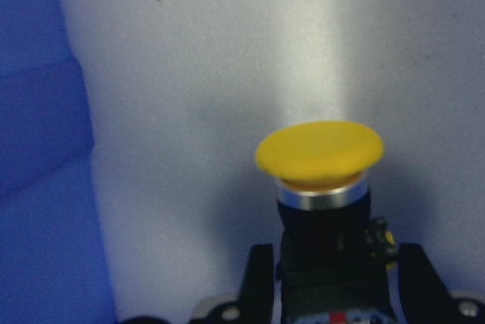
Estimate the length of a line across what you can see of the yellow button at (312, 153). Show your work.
True size ≈ 4.0 cm
Opposite edges: (256, 153), (382, 153)
Size in pixels = 382 - 256 = 126 px
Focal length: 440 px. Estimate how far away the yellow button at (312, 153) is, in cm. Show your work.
Depth = focal length * true size / size in pixels = 440 * 4.0 / 126 = 14.0 cm
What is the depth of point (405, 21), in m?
0.156
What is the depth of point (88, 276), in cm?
15.9
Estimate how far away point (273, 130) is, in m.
0.165
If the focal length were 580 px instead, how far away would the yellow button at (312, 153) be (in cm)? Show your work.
Depth = focal length * true size / size in pixels = 580 * 4.0 / 126 = 18.4 cm
